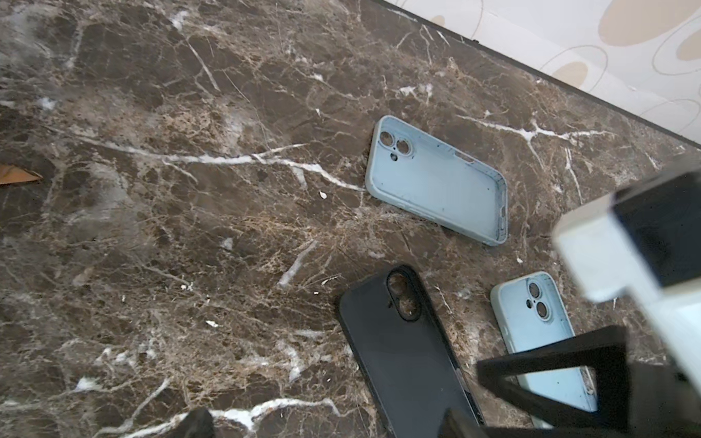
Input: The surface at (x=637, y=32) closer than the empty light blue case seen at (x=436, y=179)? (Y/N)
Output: N
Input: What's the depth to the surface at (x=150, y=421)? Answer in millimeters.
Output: 180 mm
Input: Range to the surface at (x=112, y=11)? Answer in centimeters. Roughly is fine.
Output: 24 cm
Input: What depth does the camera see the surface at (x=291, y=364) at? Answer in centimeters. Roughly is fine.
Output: 22 cm
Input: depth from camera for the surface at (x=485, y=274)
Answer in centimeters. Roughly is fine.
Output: 32 cm
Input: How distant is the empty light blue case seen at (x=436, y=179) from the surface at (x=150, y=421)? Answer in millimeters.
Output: 277 mm
